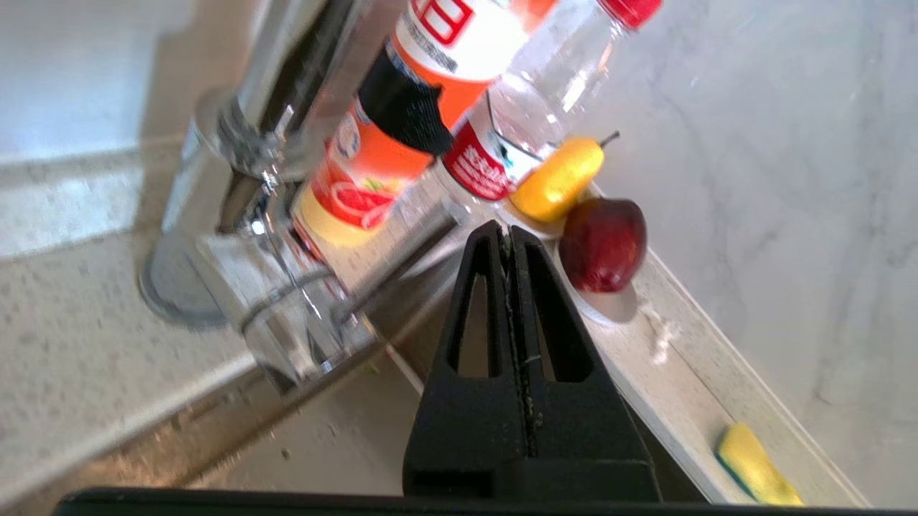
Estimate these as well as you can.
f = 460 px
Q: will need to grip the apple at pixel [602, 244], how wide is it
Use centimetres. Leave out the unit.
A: 7.4
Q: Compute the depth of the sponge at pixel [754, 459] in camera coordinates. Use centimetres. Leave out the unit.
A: 39.9
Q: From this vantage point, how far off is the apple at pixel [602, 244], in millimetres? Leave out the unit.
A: 390
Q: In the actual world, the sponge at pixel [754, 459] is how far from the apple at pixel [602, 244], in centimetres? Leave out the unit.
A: 23.2
